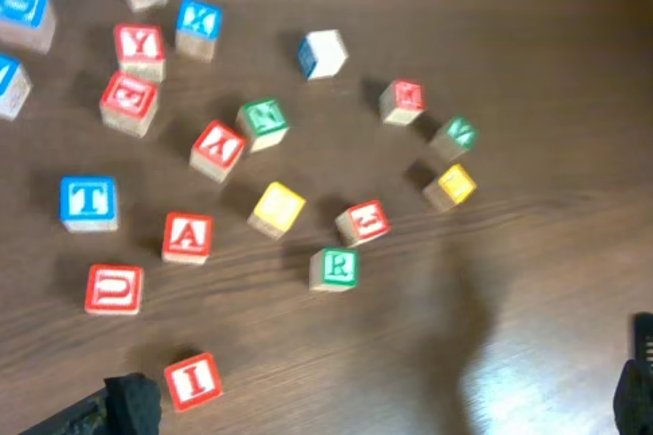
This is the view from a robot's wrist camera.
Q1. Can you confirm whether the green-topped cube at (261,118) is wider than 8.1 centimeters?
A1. No

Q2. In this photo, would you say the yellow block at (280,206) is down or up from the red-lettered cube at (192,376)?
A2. Up

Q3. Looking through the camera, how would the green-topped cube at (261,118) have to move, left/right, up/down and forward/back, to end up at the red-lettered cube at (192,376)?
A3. 3.1 centimeters left, 19.3 centimeters down, 6.3 centimeters back

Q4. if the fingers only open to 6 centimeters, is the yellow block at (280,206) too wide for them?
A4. No

